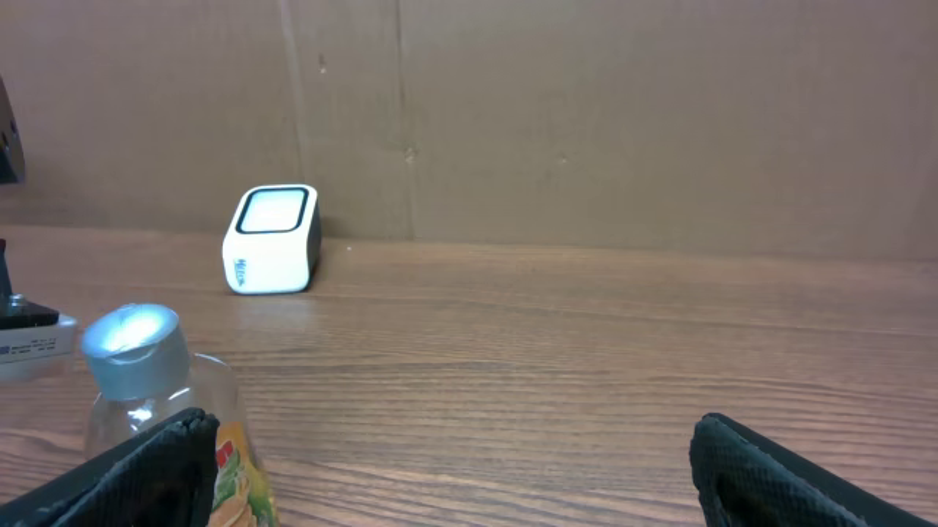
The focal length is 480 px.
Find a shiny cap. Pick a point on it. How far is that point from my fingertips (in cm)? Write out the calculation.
Where the fingertips would meet: at (463, 435), depth ≈ 9.5 cm
Shiny cap: at (135, 350), depth ≈ 17.3 cm
Forward = object depth - fingertip depth = 17.3 - 9.5 = 7.8 cm
Right of the fingertips ≈ -12.1 cm
Down from the fingertips ≈ -0.2 cm
Distance = sqrt(forward^2 + right^2 + down^2) = sqrt(7.8^2 + (-12.1)^2 + (-0.2)^2) = 14.4 cm
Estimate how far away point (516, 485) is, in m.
0.298
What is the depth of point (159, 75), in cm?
61.6
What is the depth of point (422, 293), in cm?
52.2
